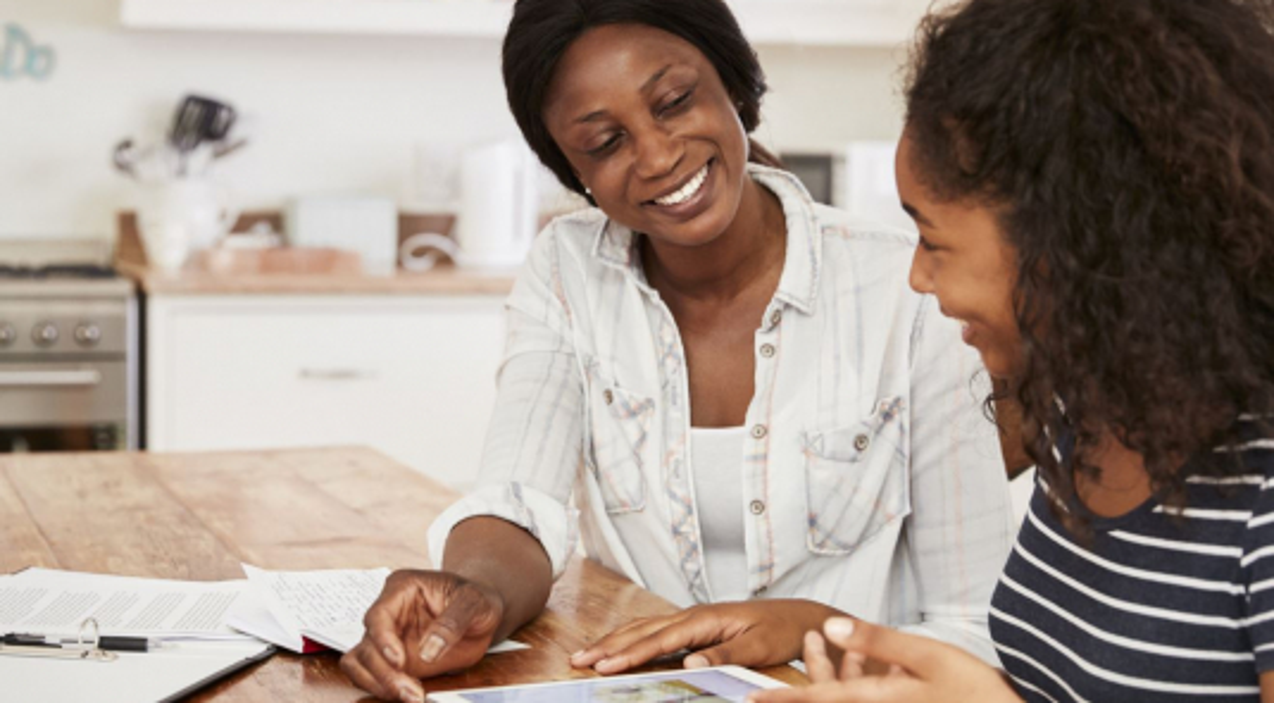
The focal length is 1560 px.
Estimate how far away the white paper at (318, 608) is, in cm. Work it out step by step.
Opposite edges: (226, 623), (389, 570)
Real span ≈ 14.4 cm
Span in pixels = √((389 − 226)² + (623 − 570)²) = 171 px
Distance from the camera = focal length × real span ÷ span in pixels = 1560 × 14.4 ÷ 171 = 131.4 cm
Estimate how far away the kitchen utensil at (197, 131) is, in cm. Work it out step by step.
Opposite edges: (213, 98), (180, 174)
Real span ≈ 20.0 cm
Span in pixels = √((213 − 180)² + (174 − 98)²) = 83 px
Distance from the camera = focal length × real span ÷ span in pixels = 1560 × 20.0 ÷ 83 = 375.9 cm
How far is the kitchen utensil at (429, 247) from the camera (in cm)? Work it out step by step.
Opposite edges: (399, 252), (458, 252)
Real span ≈ 15.0 cm
Span in pixels = 458 − 399 = 59 px
Distance from the camera = focal length × real span ÷ span in pixels = 1560 × 15.0 ÷ 59 = 396.6 cm
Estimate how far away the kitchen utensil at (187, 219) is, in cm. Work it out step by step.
Opposite edges: (136, 214), (238, 214)
Real span ≈ 23.3 cm
Span in pixels = 238 − 136 = 102 px
Distance from the camera = focal length × real span ÷ span in pixels = 1560 × 23.3 ÷ 102 = 356.4 cm
